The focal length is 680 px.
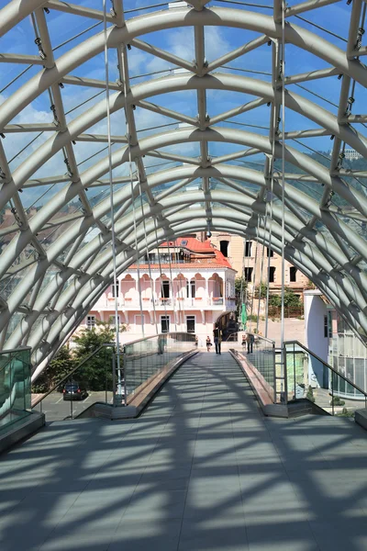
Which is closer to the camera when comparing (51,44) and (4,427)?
(4,427)

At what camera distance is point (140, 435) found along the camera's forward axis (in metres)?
10.0

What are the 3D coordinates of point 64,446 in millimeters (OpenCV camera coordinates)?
(-1636, 2355, 9312)

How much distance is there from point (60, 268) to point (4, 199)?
10.3m

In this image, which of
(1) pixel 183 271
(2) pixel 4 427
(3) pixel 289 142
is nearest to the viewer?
(2) pixel 4 427

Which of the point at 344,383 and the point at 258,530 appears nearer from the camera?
the point at 258,530

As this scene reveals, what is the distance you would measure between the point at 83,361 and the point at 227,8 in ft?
27.3

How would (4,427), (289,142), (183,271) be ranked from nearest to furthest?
(4,427) → (289,142) → (183,271)

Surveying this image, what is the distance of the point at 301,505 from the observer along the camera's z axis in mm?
6270

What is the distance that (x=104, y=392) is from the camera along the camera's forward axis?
12.5 m

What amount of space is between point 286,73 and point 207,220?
66.1 feet

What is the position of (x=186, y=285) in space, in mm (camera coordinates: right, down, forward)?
(296, 887, 62281)

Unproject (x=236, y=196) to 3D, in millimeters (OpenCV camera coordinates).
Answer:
(2402, -3613, 30797)

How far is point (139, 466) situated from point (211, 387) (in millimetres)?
8544

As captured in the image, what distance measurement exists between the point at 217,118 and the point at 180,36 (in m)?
4.26

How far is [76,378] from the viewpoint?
14.8 metres

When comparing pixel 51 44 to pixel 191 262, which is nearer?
pixel 51 44

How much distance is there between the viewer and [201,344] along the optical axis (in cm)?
5962

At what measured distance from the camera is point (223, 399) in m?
14.0

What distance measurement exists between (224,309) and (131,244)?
25699mm

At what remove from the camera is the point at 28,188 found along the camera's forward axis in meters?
21.9

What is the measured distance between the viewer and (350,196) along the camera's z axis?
20.0 metres

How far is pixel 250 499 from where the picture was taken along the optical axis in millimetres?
6543
